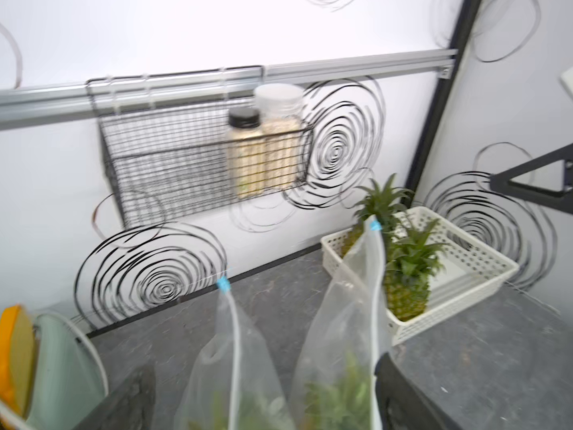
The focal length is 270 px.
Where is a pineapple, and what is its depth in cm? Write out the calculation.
Pixel: (414, 263)
Opposite edges: (408, 320), (416, 229)
Size in pixels = sqrt((416 - 408)^2 + (320 - 229)^2) = 91 px
Physical size: about 16.1 cm
Distance = focal length * physical size / size in pixels = 270 * 16.1 / 91 = 47.8 cm
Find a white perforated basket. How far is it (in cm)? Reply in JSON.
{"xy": [478, 268], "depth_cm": 63.6}
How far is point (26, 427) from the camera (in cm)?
26.4
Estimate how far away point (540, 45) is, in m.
0.535
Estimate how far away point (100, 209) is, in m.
0.468
